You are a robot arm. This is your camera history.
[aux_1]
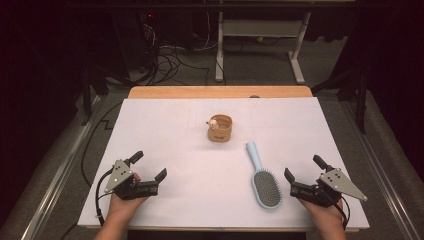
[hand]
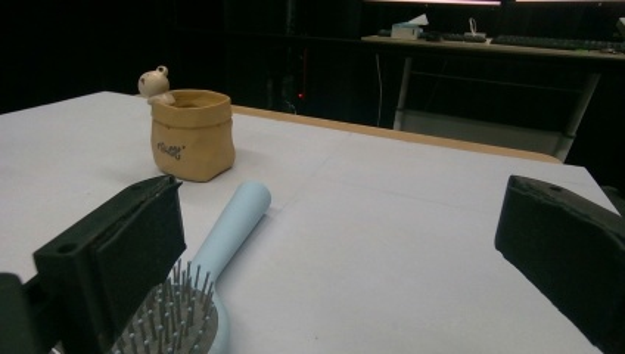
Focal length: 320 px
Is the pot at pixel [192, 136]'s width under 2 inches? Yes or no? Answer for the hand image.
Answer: No.
